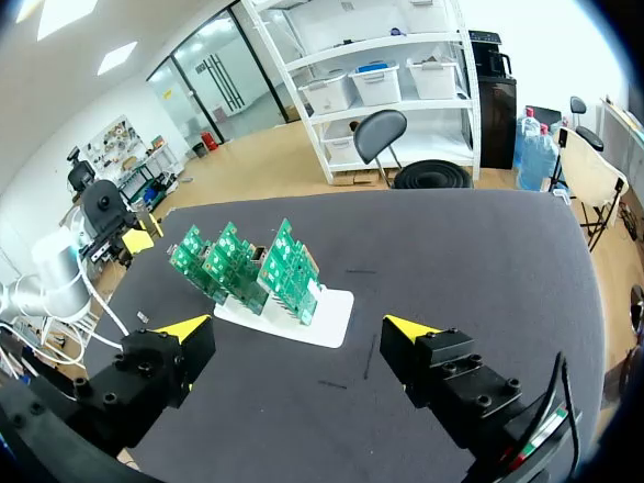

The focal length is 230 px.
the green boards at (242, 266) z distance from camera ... 265 millimeters
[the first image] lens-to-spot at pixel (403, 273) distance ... 300 millimeters
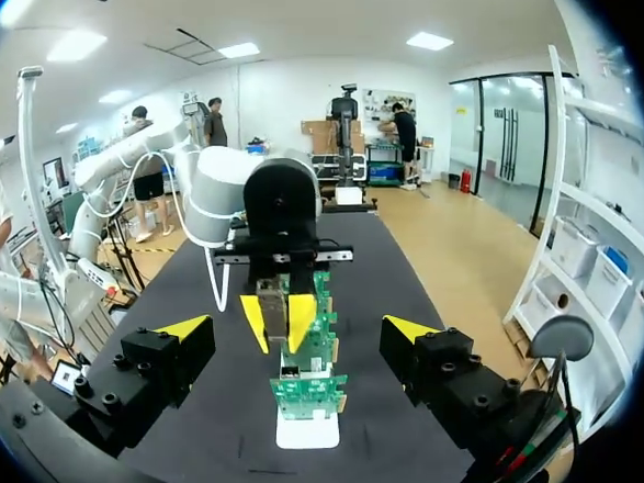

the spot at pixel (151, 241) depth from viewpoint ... 2292 millimeters
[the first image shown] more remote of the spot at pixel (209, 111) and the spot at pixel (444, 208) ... the spot at pixel (209, 111)
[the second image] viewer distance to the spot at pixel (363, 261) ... 582 millimeters
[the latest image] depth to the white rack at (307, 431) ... 222 millimeters
